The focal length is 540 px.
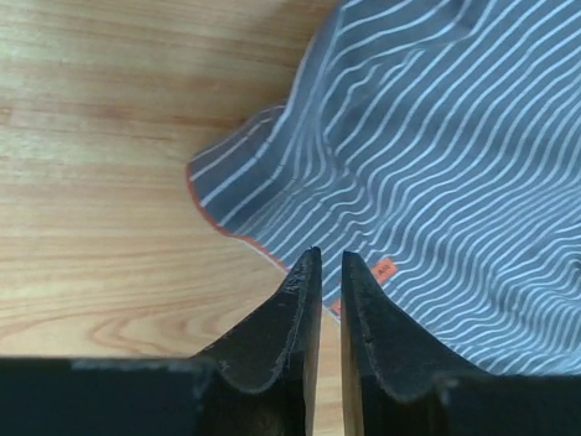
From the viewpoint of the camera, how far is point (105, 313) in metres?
0.190

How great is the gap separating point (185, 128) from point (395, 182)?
75 mm

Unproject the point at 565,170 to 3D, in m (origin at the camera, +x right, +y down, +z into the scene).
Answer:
(0.114, -0.020, 0.211)

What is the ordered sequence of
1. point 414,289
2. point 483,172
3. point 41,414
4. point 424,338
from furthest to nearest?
point 414,289 > point 483,172 > point 424,338 > point 41,414

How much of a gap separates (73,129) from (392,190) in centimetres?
10.5

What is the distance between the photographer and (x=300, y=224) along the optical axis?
0.181 meters

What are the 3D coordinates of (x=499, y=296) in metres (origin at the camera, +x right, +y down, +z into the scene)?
(0.097, 0.036, 0.241)

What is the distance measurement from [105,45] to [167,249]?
6.9 centimetres

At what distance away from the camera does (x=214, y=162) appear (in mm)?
157

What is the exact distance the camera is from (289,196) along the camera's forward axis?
0.171 meters

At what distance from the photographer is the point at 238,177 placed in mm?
159

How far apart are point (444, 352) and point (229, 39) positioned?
0.109 m

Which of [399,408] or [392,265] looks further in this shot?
[392,265]

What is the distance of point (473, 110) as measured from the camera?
0.183 meters

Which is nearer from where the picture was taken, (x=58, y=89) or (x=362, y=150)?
(x=58, y=89)

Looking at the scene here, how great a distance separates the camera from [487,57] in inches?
6.84

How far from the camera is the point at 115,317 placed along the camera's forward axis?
192mm

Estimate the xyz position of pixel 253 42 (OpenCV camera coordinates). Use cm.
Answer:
(-1.1, -5.1, 15.5)

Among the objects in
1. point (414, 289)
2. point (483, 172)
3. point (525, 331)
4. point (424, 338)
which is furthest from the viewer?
point (525, 331)

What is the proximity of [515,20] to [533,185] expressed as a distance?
7.1cm

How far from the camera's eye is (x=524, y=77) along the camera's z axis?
7.16 inches

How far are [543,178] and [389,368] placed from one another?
16.7cm

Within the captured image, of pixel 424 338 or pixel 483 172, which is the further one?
pixel 483 172
